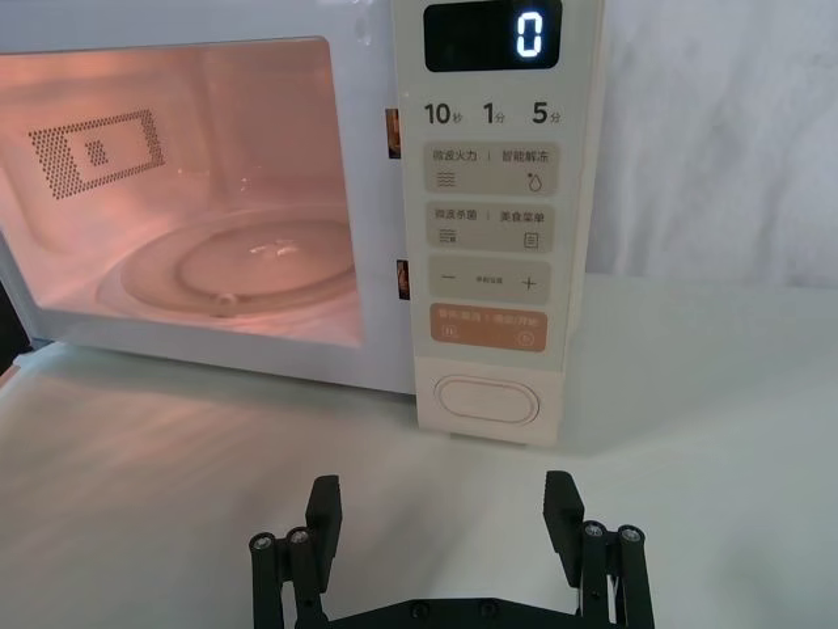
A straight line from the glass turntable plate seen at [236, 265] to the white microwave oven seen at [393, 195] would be 243mm long.
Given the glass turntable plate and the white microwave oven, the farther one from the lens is the glass turntable plate.
